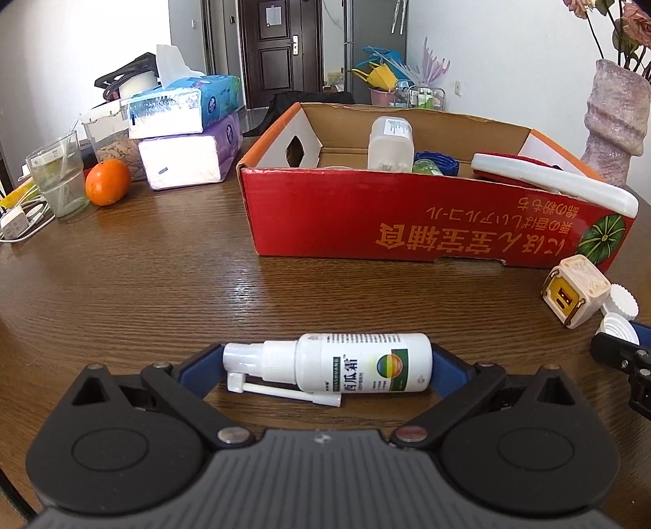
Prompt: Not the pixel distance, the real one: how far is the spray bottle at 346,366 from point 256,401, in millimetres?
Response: 51 mm

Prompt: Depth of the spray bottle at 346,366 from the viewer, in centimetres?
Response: 12.4 cm

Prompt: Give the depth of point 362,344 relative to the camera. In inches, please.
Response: 5.1 in

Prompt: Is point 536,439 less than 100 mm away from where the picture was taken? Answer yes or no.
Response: yes

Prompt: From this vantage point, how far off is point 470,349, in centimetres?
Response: 15.5 cm

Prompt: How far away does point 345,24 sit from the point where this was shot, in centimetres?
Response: 207.5 cm

